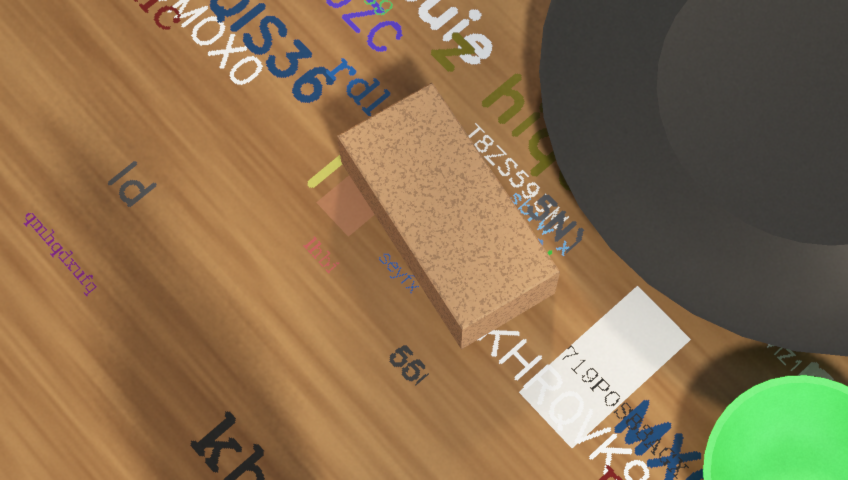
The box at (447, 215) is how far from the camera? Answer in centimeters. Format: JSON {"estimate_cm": 64.8}
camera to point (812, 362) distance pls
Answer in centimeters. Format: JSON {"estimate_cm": 65.9}
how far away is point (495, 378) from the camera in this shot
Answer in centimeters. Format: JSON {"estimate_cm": 65.8}
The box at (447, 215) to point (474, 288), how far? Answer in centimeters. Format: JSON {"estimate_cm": 3.4}
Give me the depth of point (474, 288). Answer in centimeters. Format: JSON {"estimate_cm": 63.8}
